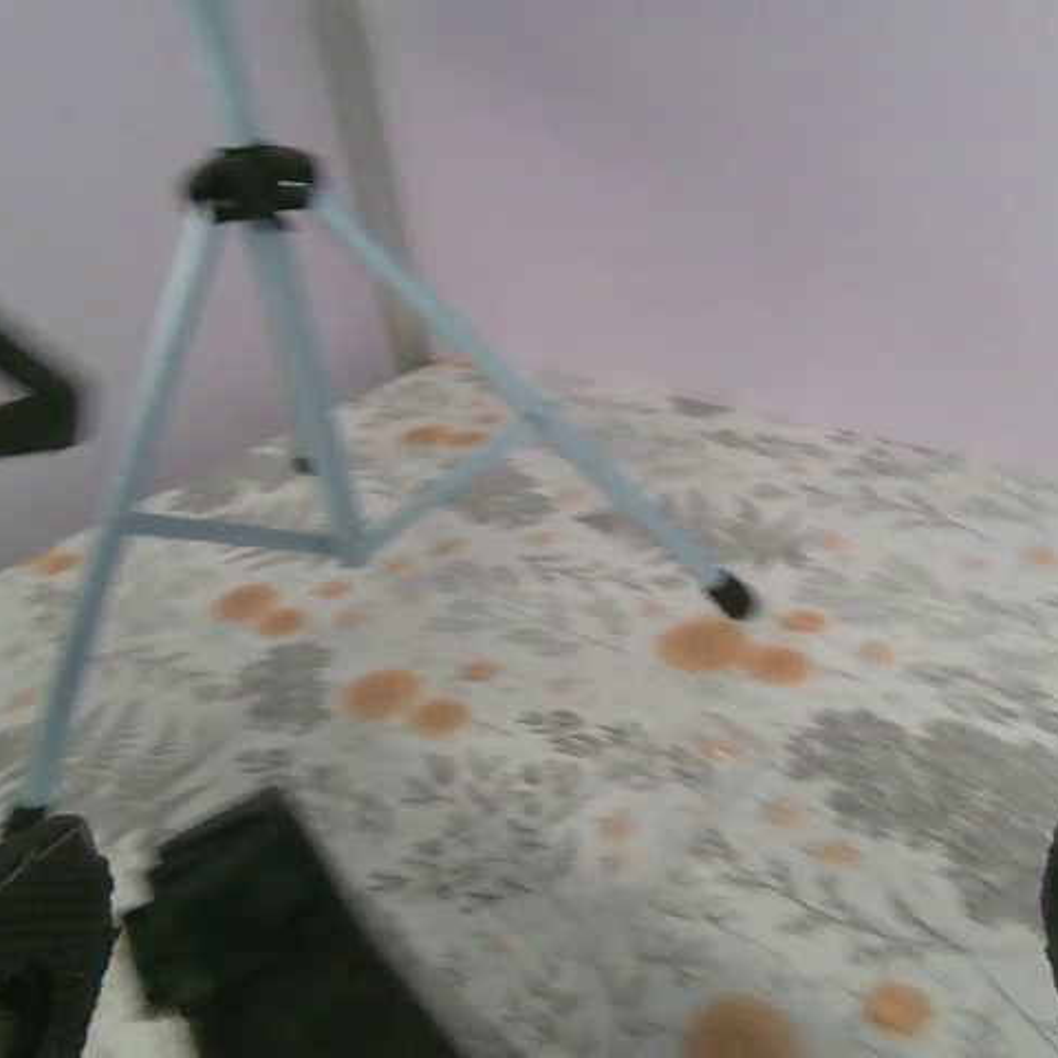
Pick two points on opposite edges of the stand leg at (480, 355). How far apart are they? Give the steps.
Physical span ≈ 29.9 cm
Edges: (316, 199), (748, 611)
Apparent span = √((748 - 316)² + (611 - 199)²) = 597 px
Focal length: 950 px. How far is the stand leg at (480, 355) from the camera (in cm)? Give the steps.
Distance from the camera = focal length · physical span / apparent span = 950 · 29.9 / 597 = 47.6 cm
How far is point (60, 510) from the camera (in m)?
0.741
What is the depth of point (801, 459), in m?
0.664
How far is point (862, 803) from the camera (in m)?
0.397
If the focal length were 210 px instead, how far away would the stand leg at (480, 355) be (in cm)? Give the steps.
Distance from the camera = focal length · physical span / apparent span = 210 · 29.9 / 597 = 10.5 cm
